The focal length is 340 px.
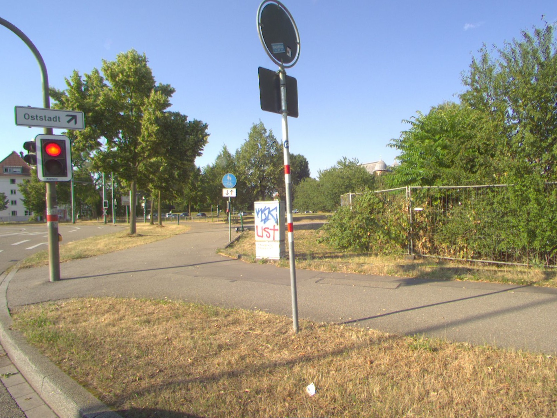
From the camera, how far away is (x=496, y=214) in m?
8.12

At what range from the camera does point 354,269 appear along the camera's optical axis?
24.2 feet

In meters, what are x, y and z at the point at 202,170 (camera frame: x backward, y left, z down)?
(-42.66, 9.22, -4.51)

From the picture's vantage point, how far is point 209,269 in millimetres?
8397

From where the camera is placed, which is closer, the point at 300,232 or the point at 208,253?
the point at 208,253

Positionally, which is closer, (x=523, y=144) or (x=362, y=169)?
(x=523, y=144)

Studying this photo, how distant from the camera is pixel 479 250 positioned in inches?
318

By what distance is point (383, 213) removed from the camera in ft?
34.9

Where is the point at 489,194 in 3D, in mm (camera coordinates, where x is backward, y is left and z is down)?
(-8732, -5579, -370)

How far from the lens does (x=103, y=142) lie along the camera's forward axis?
18.6 metres

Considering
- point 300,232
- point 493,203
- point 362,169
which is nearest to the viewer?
point 493,203

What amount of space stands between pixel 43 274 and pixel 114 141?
35.3 ft

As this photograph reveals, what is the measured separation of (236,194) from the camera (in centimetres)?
1423

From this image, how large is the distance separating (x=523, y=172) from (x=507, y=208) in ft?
2.91

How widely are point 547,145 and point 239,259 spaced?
302 inches

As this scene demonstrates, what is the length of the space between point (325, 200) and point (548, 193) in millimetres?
55470

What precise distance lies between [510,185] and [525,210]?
62 cm

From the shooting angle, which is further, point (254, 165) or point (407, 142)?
point (254, 165)

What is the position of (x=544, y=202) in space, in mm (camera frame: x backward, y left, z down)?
(-7025, -5727, -139)

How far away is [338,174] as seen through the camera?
59231 millimetres

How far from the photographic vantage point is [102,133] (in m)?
17.6

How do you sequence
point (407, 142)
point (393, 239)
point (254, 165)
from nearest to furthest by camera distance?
point (393, 239) → point (407, 142) → point (254, 165)

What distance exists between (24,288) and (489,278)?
9194 millimetres
